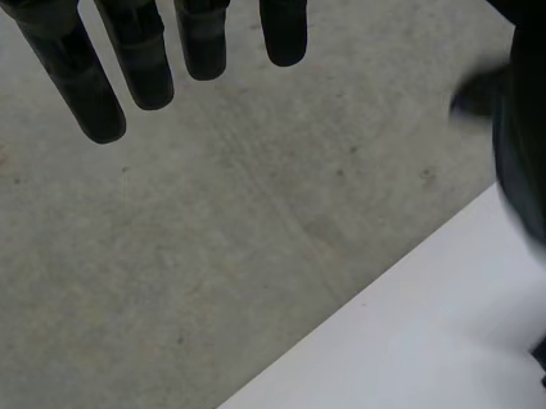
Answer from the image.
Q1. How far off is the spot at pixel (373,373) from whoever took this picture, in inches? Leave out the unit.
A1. 17.8

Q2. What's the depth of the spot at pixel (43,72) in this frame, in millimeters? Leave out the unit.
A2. 633

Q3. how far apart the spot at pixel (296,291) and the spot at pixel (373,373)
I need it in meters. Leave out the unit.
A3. 0.241

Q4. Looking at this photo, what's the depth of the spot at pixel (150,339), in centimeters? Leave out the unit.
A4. 63.6

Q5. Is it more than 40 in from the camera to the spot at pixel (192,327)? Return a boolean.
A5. false

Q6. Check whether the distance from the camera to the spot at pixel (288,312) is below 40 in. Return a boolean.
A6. true

